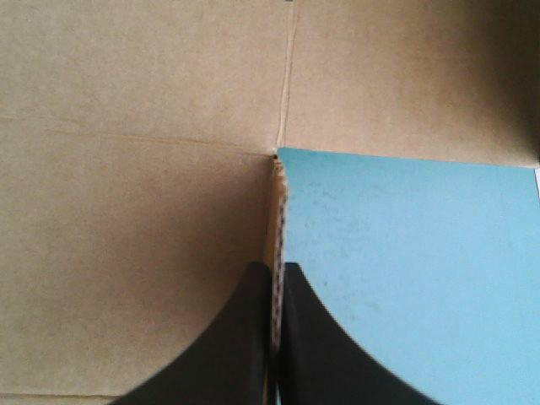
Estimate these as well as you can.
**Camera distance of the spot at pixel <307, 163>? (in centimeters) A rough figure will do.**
Maybe 30 centimeters.

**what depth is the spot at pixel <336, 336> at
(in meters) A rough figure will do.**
Close to 0.08 meters.

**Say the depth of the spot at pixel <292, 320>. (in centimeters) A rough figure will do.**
It's roughly 9 centimeters from the lens.

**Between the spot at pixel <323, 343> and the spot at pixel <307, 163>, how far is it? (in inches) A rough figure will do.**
Roughly 9 inches in a straight line.

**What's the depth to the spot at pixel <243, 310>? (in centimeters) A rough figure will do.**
9 centimeters.

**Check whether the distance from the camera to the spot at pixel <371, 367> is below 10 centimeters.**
yes

